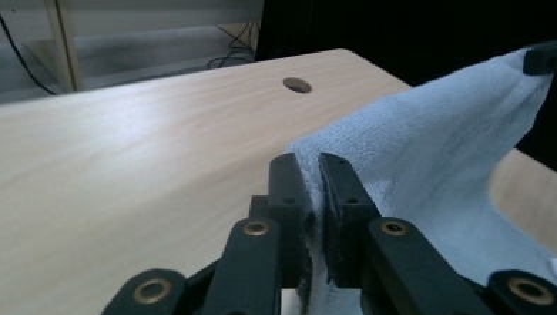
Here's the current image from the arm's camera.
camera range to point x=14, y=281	0.206 m
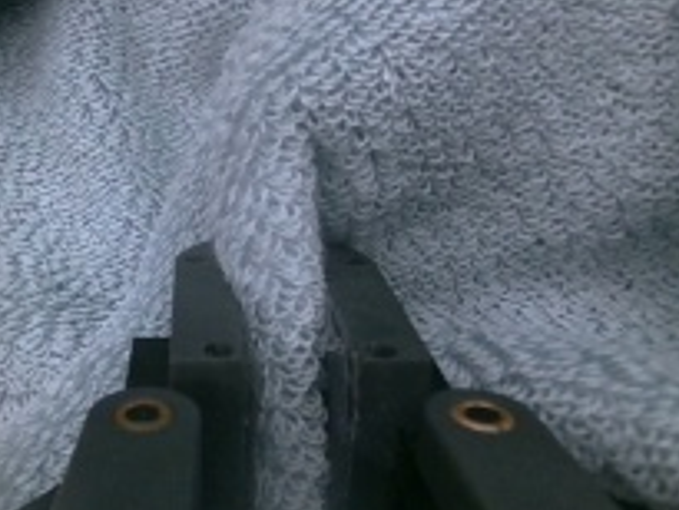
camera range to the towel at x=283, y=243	0.093 m
